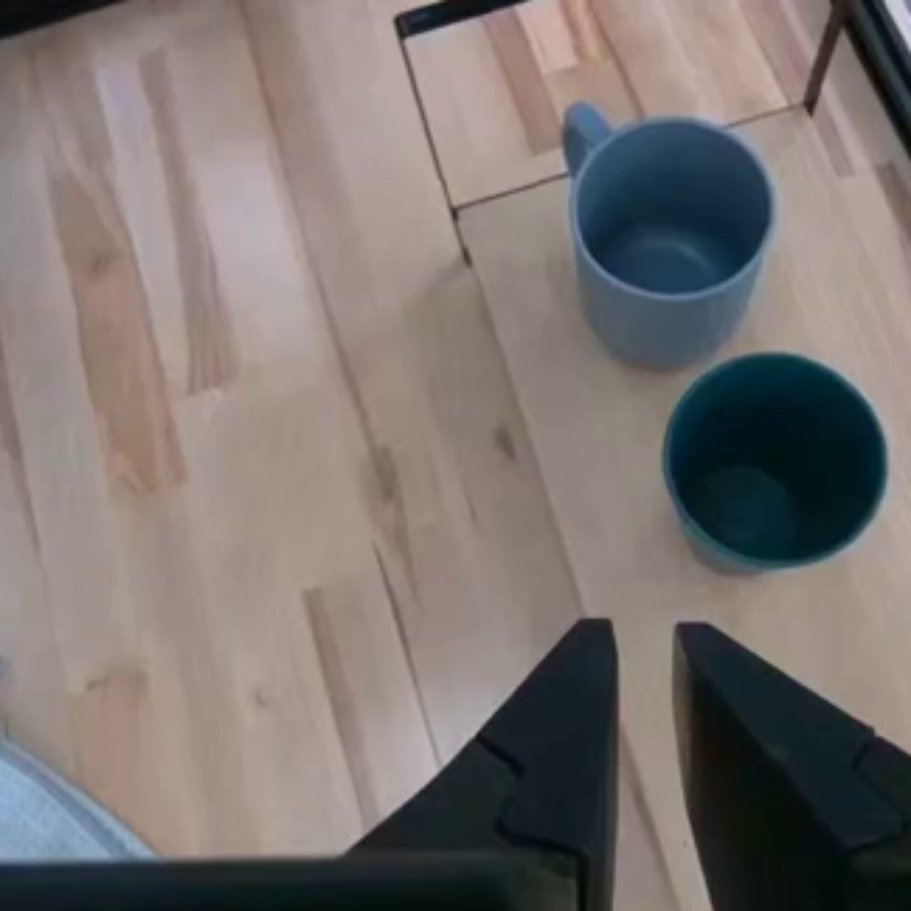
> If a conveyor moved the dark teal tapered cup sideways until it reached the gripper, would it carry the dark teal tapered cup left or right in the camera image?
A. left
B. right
A.
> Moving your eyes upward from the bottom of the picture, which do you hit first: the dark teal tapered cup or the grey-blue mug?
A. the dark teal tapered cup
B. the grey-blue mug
A.
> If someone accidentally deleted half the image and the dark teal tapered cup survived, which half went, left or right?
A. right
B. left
B.
